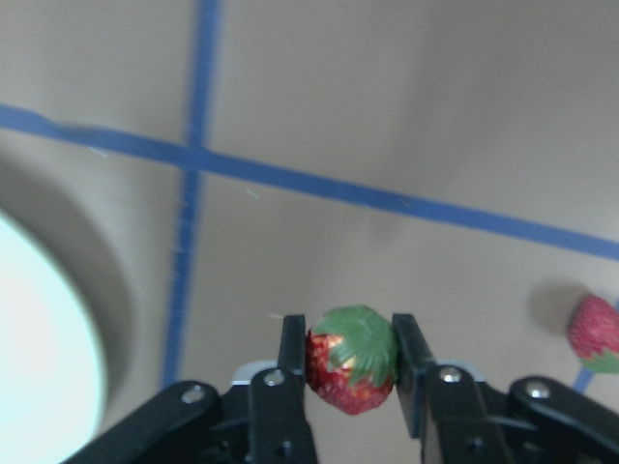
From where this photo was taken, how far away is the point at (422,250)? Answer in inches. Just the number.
8.6
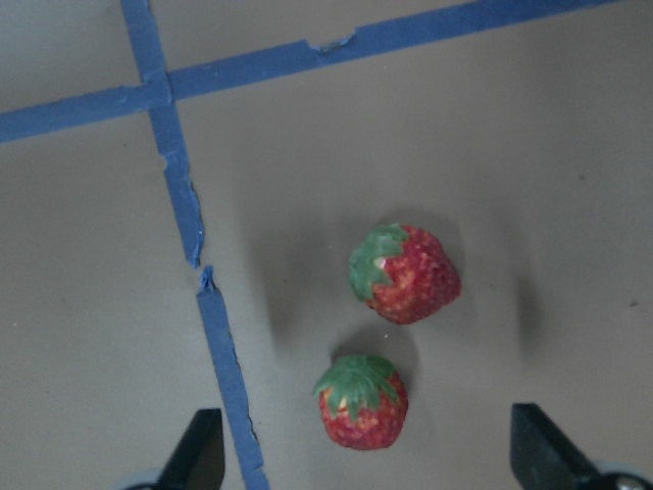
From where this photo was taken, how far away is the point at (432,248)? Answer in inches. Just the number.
5.8
